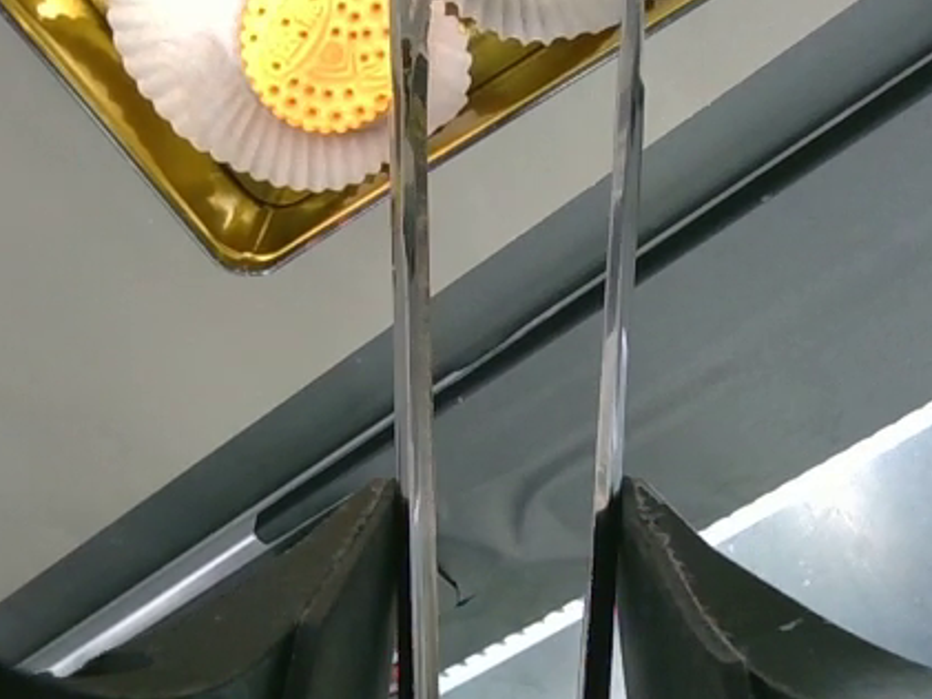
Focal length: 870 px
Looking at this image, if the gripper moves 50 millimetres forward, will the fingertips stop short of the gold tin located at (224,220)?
Yes.
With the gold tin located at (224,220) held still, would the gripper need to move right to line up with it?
No.
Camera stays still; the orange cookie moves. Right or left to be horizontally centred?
Right.
